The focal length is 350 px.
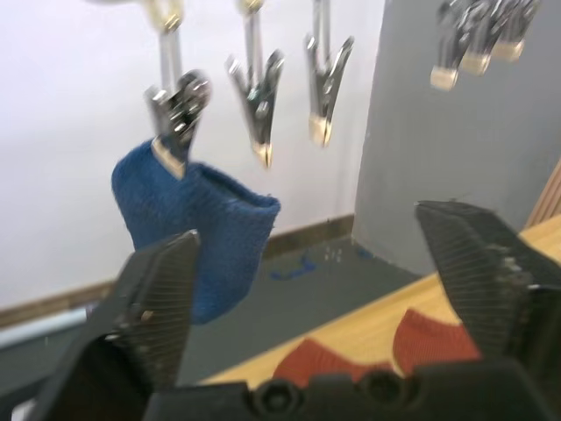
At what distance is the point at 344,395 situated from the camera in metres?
0.054

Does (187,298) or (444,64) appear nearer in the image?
(187,298)

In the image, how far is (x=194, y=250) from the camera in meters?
0.108

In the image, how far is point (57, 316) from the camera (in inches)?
39.64

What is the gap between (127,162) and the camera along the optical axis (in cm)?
16.0

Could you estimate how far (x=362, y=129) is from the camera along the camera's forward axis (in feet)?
3.653

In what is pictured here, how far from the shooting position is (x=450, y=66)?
23.3 cm

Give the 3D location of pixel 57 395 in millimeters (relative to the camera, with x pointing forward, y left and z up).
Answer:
(60, 40, -33)

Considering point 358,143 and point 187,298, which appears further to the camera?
point 358,143

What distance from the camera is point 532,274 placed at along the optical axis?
7.1 centimetres

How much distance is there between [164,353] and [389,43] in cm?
98.0

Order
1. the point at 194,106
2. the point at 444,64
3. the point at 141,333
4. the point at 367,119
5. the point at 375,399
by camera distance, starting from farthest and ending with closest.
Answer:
the point at 367,119, the point at 444,64, the point at 194,106, the point at 141,333, the point at 375,399

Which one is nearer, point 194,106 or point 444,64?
point 194,106

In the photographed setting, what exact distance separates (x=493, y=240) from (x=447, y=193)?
851 millimetres

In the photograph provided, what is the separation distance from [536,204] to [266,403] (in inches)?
40.80

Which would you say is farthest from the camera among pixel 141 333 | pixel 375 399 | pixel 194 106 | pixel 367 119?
pixel 367 119

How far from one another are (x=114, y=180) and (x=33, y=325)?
1068 millimetres

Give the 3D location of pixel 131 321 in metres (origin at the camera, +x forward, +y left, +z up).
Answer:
(0.070, 0.031, -0.023)

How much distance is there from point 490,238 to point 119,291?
0.084 metres

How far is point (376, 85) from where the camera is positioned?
96.9 cm

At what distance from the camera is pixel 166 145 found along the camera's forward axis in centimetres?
15.8

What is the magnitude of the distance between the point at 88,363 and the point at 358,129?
1.116m

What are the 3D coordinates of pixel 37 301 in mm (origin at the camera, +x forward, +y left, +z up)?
(996, 718, -267)
